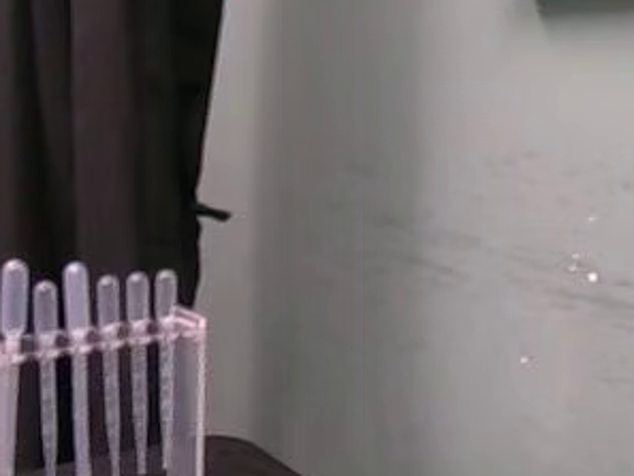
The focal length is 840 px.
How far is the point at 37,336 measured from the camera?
611 mm

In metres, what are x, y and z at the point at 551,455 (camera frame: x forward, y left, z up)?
(0.908, -0.261, -0.242)

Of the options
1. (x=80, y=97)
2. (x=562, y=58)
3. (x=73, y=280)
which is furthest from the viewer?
(x=80, y=97)

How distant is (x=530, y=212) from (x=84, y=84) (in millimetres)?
519

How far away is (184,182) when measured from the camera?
1310 mm

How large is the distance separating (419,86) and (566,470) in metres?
0.51

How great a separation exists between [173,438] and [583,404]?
43.7 cm

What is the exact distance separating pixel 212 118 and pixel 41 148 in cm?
50.3

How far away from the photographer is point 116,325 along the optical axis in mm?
642

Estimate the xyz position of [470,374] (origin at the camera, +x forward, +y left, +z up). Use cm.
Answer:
(101.4, -18.9, -16.8)

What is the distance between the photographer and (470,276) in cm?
100.7

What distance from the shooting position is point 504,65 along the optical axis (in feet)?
3.11

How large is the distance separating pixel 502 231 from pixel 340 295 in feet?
1.13

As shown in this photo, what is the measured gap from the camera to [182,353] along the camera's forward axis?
0.68m

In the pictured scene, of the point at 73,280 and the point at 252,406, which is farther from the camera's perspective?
the point at 252,406

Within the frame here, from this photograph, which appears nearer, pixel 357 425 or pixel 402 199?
pixel 402 199

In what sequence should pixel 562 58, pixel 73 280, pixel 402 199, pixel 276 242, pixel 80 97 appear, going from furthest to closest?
pixel 276 242 → pixel 402 199 → pixel 80 97 → pixel 562 58 → pixel 73 280

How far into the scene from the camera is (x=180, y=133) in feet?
4.20

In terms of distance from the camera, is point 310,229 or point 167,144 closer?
point 167,144

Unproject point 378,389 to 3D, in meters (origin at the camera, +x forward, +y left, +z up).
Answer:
(1.172, -0.088, -0.213)

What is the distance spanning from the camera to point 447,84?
3.389 ft

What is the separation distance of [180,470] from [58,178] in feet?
1.61

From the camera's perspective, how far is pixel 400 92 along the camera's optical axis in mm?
1106
